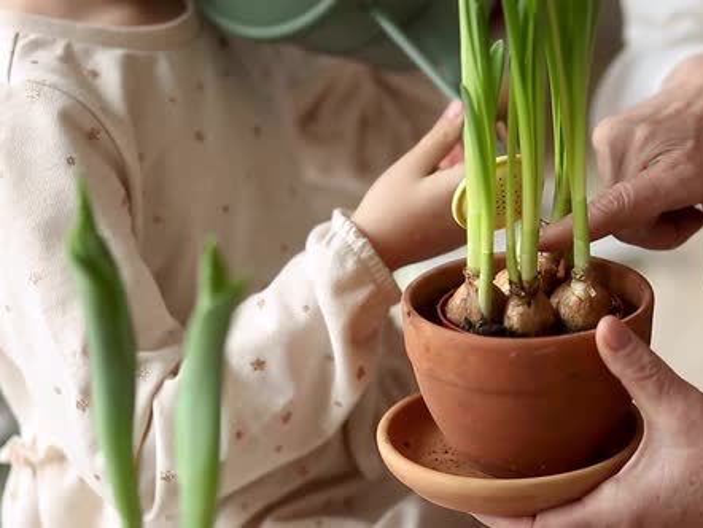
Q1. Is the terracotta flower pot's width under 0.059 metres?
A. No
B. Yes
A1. A

